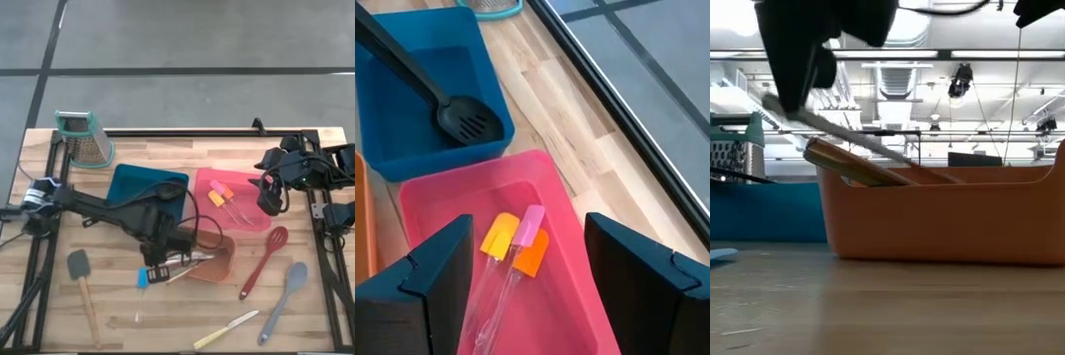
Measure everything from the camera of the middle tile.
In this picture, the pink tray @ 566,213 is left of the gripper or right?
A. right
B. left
A.
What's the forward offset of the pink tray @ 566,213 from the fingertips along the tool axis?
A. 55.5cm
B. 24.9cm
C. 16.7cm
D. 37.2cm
B.
